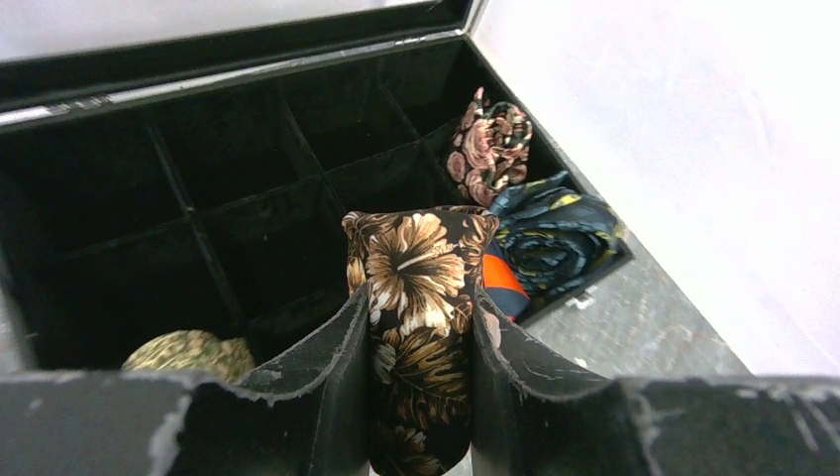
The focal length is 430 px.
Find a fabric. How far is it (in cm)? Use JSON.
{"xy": [485, 161], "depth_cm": 32.7}
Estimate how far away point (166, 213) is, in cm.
28.8
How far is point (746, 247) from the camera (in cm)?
37.5
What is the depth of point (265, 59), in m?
0.317
